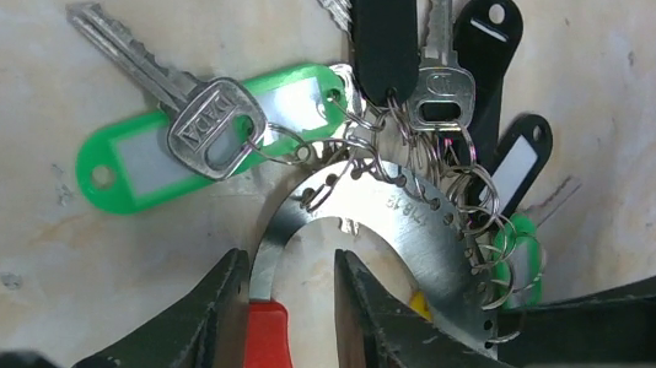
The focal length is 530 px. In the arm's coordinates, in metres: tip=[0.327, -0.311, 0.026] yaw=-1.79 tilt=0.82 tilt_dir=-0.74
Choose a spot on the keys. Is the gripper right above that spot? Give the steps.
Keys: at (209, 126)
Spot straight below the gripper: (274, 253)
Error right in the image: about -0.021 m
Error up in the image: about 0.037 m
Image right, in the arm's axes = (cos(yaw), sin(yaw)) = (cos(-1.79), sin(-1.79)) = (-0.217, -0.976)
Image up, in the arm's axes = (-sin(yaw), cos(yaw)) = (0.976, -0.217)
Move = error right * image right + error up * image up = -0.021 * (-0.217, -0.976) + 0.037 * (0.976, -0.217) = (0.041, 0.012) m
New position = tip + move = (0.327, -0.311) + (0.041, 0.012) = (0.368, -0.299) m
Length of the move = sqrt(0.041^2 + 0.012^2) = 0.043 m
Lined up (within 0.02 m)? 0.043 >= 0.02, so no
